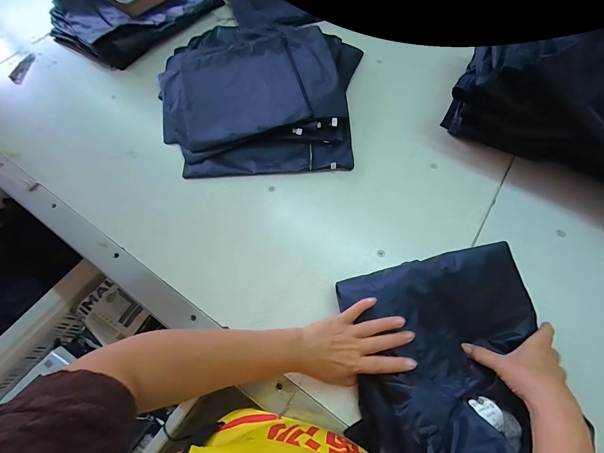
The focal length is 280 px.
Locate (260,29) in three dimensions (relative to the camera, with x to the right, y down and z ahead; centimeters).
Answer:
(-10.6, -49.7, 71.4)

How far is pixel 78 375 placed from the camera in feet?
0.744

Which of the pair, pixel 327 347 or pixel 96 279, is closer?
pixel 327 347

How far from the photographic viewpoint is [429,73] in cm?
67.6

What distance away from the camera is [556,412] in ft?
0.912

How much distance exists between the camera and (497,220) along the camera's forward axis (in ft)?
1.672

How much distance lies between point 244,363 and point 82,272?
2.861ft

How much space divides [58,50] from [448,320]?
109.1 cm

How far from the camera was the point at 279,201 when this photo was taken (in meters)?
0.544

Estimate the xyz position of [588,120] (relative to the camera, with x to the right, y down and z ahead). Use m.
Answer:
(0.422, -0.157, 0.417)

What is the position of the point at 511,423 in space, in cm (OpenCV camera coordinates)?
(24.9, 23.4, 33.5)

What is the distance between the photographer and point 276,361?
0.353 m

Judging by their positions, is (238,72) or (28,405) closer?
(28,405)

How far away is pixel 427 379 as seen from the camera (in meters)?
0.350

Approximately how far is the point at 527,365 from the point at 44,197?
839 millimetres

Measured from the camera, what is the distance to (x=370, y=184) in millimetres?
547

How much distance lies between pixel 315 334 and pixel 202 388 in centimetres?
15.0

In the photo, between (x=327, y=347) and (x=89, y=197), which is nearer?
(x=327, y=347)

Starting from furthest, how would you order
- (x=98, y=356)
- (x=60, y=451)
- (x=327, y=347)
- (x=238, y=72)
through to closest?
(x=238, y=72), (x=327, y=347), (x=98, y=356), (x=60, y=451)

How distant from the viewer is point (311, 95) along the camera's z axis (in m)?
0.601

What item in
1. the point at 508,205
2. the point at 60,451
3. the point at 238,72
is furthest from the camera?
the point at 238,72

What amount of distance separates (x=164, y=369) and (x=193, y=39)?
2.641ft

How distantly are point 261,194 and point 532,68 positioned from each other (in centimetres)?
47.3
